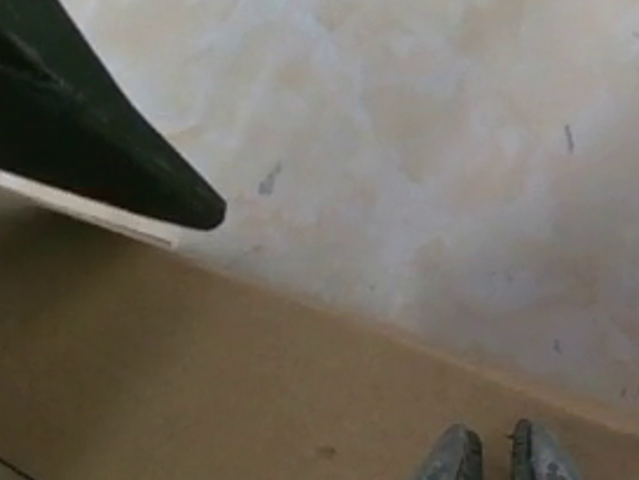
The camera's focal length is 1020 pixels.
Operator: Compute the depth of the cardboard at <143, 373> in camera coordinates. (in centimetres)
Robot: Approximately 17.6 centimetres
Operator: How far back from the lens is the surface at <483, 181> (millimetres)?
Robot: Approximately 271 millimetres
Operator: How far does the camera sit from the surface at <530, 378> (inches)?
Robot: Approximately 9.9 inches
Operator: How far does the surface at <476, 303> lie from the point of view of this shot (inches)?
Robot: Approximately 10.4 inches
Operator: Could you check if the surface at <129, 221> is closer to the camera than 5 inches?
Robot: No
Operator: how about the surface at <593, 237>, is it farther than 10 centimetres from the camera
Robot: Yes
